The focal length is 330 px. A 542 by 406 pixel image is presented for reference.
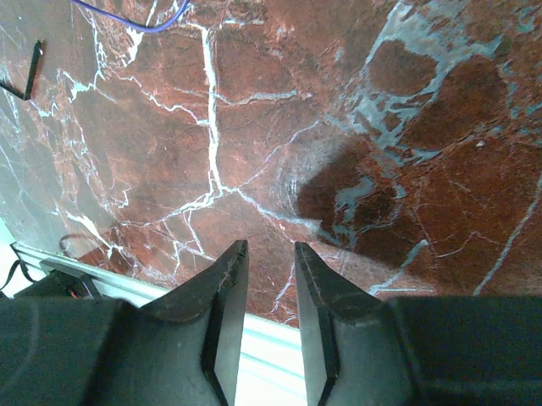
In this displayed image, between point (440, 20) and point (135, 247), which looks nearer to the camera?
point (440, 20)

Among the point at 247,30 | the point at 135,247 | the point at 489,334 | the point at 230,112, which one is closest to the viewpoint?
the point at 489,334

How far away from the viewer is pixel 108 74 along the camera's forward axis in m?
0.196

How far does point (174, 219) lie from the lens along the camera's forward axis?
22.7cm

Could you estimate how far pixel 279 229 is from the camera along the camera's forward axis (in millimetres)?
168

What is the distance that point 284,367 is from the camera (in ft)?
0.744

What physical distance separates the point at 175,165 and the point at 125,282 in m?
0.212

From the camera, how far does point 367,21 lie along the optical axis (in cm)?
10.0

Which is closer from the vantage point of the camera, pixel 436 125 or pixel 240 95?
pixel 436 125

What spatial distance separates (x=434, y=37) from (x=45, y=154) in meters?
0.357

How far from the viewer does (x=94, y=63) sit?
0.200m

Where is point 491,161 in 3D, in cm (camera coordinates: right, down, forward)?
(6.4, -1.3, 9.7)

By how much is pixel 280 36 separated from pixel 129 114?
0.123 m

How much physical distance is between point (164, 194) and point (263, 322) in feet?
0.351

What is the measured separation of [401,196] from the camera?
0.119 meters

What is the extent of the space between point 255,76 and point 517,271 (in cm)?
11.7

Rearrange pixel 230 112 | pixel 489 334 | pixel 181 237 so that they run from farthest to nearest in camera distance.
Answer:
pixel 181 237
pixel 230 112
pixel 489 334

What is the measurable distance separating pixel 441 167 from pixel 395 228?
0.030 metres

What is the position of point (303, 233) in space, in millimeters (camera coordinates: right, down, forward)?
(14, 13, 158)

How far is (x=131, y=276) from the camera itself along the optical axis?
1.099 feet

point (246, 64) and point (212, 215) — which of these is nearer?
point (246, 64)

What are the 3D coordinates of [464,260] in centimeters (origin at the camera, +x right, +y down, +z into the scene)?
(6.7, 1.9, 11.6)

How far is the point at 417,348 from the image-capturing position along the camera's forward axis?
3.4 centimetres
